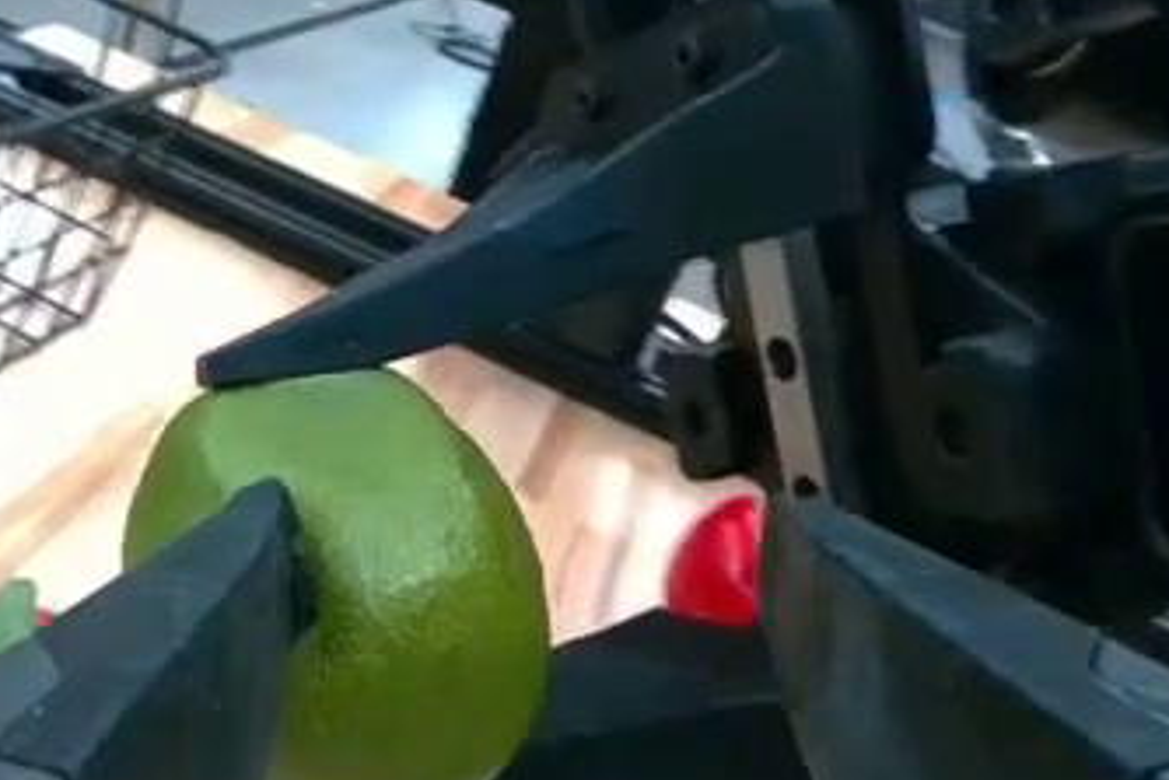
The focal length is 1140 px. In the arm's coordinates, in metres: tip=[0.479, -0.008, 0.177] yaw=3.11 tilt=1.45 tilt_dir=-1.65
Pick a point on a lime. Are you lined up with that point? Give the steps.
Lime: pixel (362, 575)
Going straight down, the gripper lands at: (517, 567)
Error right in the picture ≈ -0.015 m
Error up in the picture ≈ -0.004 m
Picture right, in the arm's axes = (cos(yaw), sin(yaw)) = (cos(3.11), sin(3.11)) = (-1.000, 0.032)
Picture up, in the arm's axes = (-sin(yaw), cos(yaw)) = (-0.032, -1.000)
Move = error right × picture right + error up × picture up = -0.015 × (-1.000, 0.032) + (-0.004) × (-0.032, -1.000) = (0.015, 0.004) m
Goal = tip + move = (0.479, -0.008) + (0.015, 0.004) = (0.494, -0.004) m
Length of the move = √(0.015² + 0.004²) = 0.016 m
Lined up (within 0.02 m)? 0.016 < 0.02, so yes
